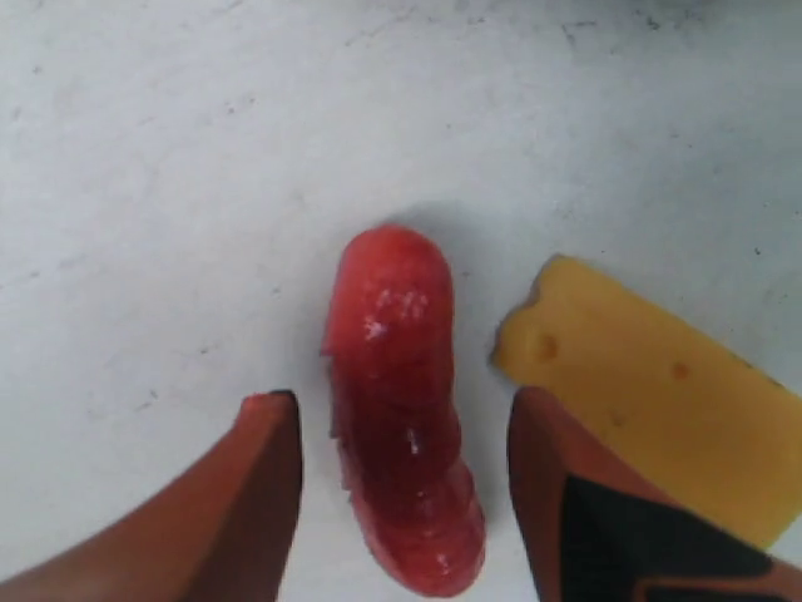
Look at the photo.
Prompt: Suppose the gripper doesn't move. Would the cheese need to move left to come in line with it?
Response: Yes

Prompt: For a robot that picked up the sausage, which way would it carry it to reach the cheese, left or right in the frame?
Response: Right

